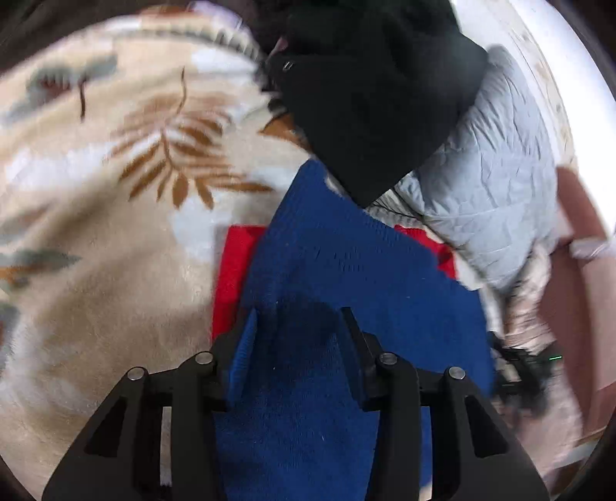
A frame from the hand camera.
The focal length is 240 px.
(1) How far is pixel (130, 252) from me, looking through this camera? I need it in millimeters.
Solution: 107
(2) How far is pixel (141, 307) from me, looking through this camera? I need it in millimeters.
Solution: 100
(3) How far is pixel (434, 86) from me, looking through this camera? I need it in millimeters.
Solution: 171
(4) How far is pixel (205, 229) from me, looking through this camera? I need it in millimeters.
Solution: 140
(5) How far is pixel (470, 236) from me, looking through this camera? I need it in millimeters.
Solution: 305
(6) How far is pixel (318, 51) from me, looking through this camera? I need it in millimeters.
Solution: 186
